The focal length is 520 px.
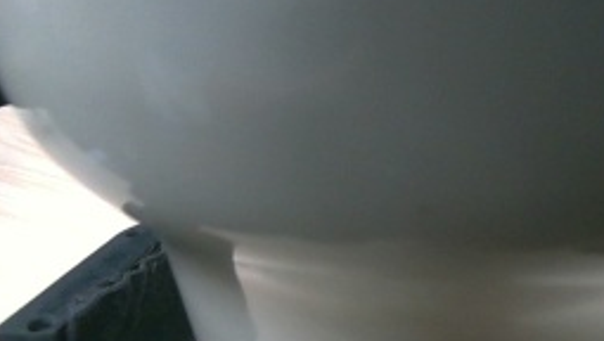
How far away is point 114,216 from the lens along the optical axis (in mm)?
331

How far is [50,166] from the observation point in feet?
1.339

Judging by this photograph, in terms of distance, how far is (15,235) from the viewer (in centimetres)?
32.6

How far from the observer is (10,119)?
513 mm

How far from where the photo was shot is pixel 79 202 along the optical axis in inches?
13.90

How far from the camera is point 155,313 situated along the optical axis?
0.080m

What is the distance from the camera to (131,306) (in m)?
0.075

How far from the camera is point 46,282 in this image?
0.915 feet

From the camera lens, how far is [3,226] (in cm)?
33.8
